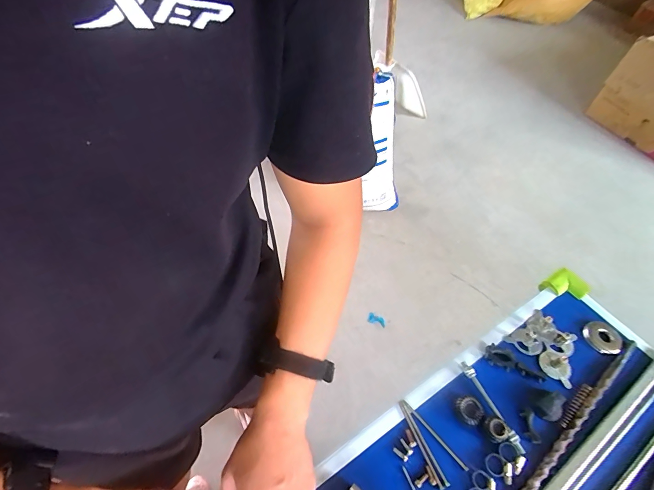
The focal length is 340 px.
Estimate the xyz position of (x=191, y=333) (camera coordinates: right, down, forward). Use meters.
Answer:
(-0.108, 0.071, 0.271)

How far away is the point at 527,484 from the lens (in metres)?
0.422

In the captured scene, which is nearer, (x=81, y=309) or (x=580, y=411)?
(x=81, y=309)

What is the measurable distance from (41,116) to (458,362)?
53.9 centimetres

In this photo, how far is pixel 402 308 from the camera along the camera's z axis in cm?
138.0

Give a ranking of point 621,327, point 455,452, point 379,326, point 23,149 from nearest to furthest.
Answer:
1. point 23,149
2. point 455,452
3. point 621,327
4. point 379,326

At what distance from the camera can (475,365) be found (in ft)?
1.675

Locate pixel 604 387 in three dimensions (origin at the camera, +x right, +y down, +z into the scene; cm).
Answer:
(39.9, 20.5, 48.8)

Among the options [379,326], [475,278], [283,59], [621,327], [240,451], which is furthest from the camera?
[475,278]

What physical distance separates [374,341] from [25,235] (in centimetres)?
123.3

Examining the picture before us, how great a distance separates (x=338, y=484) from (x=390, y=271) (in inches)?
43.17

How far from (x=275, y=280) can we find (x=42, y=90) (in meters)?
0.320

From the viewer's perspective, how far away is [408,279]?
1453 millimetres

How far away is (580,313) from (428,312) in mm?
816

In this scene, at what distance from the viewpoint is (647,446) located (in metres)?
0.457

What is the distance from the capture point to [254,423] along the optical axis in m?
0.350

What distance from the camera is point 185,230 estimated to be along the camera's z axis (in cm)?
20.3

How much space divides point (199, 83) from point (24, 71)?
6.2cm

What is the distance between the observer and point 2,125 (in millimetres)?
122

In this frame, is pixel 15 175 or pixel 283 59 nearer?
pixel 15 175

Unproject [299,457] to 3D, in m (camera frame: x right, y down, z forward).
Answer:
(-0.029, 0.222, 0.354)

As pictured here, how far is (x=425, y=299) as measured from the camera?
4.600 feet

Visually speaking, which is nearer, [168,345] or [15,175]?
[15,175]
